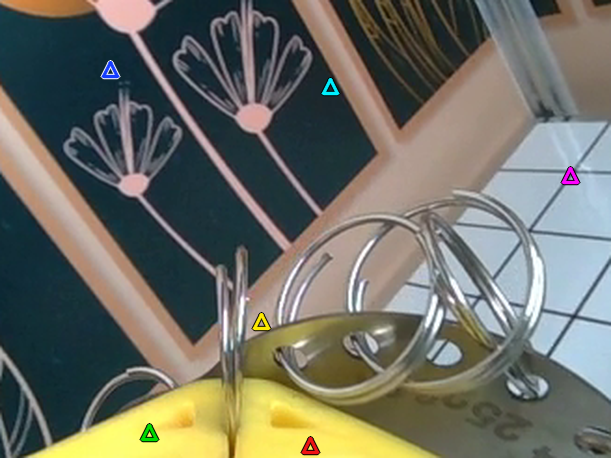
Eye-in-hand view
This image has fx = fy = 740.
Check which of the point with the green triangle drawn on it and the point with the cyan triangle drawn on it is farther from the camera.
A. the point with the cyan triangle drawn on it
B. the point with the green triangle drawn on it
A.
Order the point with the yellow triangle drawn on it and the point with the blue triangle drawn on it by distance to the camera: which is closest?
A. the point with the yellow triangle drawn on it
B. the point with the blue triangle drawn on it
B.
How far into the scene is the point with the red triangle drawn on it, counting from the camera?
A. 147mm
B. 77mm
B.
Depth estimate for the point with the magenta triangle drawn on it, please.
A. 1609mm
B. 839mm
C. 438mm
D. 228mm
B.
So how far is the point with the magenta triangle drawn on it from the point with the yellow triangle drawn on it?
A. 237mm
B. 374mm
B.
